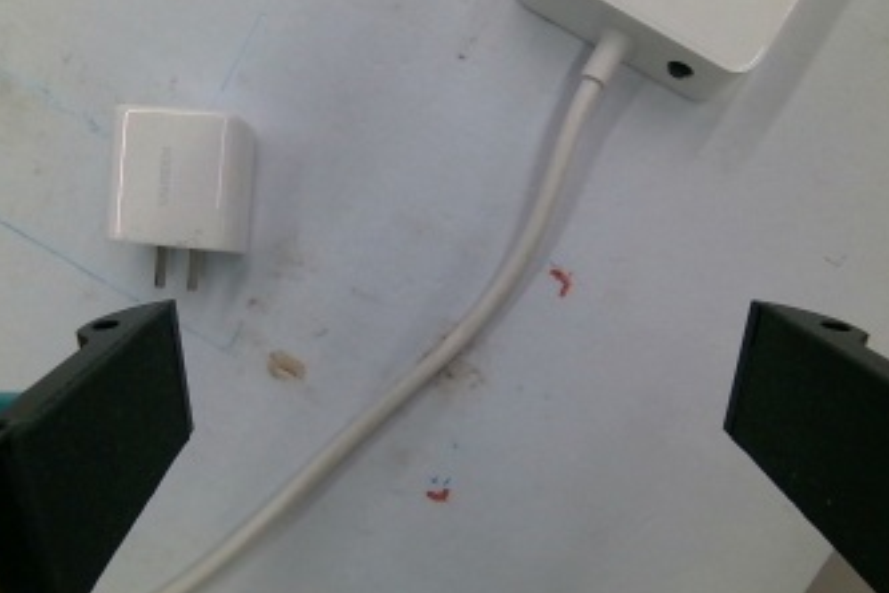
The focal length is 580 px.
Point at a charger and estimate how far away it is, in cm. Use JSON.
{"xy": [180, 180], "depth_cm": 20.5}
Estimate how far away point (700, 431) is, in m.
0.226
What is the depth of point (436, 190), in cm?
22.5
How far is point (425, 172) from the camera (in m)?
0.224
